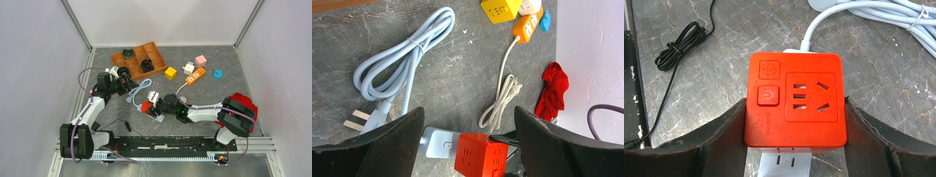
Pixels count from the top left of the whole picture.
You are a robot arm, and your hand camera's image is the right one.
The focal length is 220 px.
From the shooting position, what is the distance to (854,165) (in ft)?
0.368

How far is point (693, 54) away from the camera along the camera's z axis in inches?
10.24

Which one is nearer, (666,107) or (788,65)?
(788,65)

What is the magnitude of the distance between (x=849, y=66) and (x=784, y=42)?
0.080 meters

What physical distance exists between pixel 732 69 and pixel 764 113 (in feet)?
0.446

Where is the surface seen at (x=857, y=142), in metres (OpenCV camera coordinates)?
(0.038, 0.027, 0.107)

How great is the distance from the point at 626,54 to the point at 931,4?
0.380m

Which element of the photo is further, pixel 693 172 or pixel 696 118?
pixel 696 118

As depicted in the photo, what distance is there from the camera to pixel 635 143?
9.06 inches

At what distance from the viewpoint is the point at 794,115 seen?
0.128 metres

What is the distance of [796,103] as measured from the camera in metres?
0.130

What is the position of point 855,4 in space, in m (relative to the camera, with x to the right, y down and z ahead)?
(0.082, -0.091, 0.227)

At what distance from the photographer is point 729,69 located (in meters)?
0.253

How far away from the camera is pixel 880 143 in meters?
0.075

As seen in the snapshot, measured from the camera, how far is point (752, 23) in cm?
26.9

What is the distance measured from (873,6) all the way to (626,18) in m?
0.291
